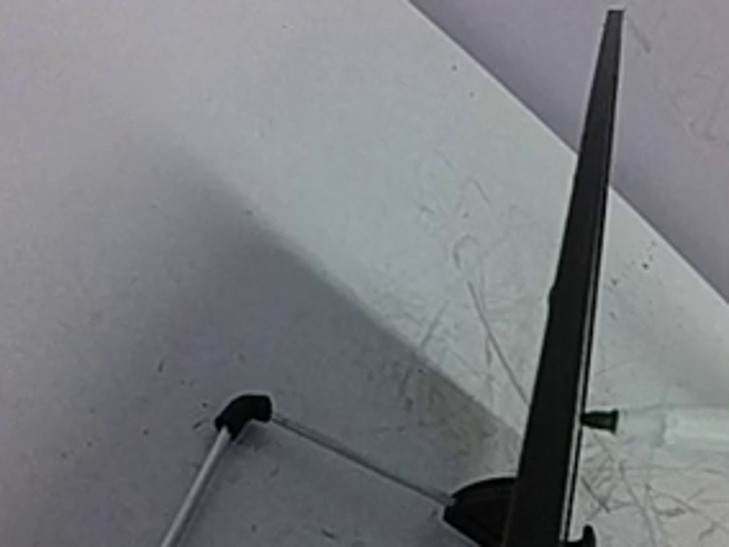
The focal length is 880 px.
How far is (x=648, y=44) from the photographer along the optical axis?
0.728m

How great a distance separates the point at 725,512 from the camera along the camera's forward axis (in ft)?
1.560

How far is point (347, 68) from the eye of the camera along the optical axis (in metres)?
0.632

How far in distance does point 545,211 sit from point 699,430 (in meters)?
0.494

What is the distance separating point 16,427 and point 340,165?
0.284 meters

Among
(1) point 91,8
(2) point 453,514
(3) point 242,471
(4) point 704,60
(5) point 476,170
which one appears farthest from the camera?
(4) point 704,60

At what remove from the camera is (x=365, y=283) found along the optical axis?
18.08 inches

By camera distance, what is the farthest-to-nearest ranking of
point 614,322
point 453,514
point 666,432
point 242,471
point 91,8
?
1. point 614,322
2. point 91,8
3. point 453,514
4. point 242,471
5. point 666,432

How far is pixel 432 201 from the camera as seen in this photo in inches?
21.82

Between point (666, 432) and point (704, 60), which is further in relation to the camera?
point (704, 60)

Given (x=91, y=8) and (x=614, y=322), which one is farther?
(x=614, y=322)

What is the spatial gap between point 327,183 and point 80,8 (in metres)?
0.193

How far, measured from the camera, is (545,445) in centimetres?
9.7

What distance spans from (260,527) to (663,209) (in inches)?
21.62

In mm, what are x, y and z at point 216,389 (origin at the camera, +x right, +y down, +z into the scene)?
(-62, 47, 358)

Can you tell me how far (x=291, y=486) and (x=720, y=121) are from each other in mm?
537

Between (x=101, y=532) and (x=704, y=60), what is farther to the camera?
(x=704, y=60)

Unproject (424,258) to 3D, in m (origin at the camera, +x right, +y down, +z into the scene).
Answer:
(0.035, -0.009, 0.505)

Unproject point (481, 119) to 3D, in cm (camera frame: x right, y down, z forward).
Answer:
(9.2, -12.4, 69.1)

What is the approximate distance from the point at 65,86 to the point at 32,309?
0.537 feet

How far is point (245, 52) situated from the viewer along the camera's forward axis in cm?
57.3

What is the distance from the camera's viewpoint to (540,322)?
0.519 m

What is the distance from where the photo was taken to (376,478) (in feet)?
1.199
